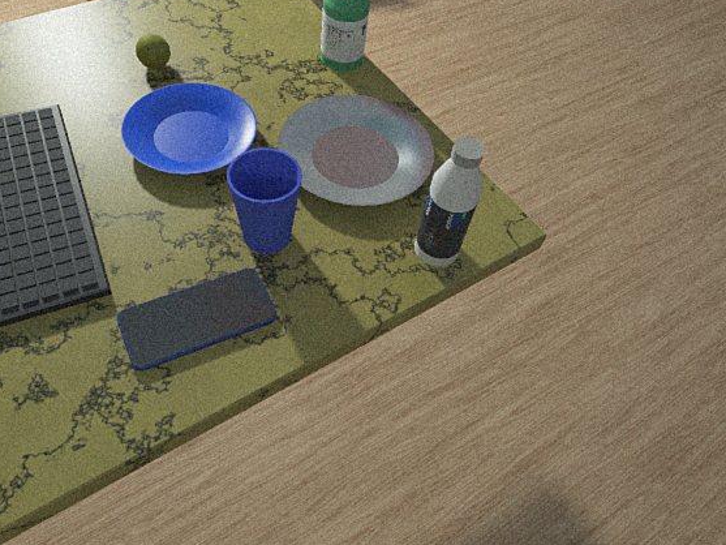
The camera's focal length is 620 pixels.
Q1. How much distance lies between the bottle seen at [451, 204] and the plate seen at [188, 128], point to point? In m, please. Round it. Number only.
A1. 0.37

Q2. How much distance lies between the surface at [250, 252] and the surface at [76, 231], point to point? In m, please. Round it. Number only.
A2. 0.19

Q3. How much distance lies between the cup seen at [265, 183] and the surface at [578, 124], point to point? In m, please. Round it. Number only.
A3. 1.56

Q4. How much distance lies between the surface at [623, 42] and the surface at [253, 226], point to point? In m, please. Round it. Number only.
A4. 2.09

